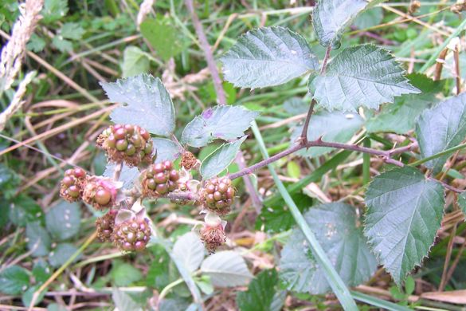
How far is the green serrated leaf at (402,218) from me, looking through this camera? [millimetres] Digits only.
219
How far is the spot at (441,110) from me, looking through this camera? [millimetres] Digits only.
229
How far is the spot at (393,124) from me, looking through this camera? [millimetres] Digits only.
259
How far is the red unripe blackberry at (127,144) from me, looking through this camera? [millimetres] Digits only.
178
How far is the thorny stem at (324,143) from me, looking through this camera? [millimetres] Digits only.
230
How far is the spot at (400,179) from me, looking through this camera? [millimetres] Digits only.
223
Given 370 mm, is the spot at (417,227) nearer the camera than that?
Yes
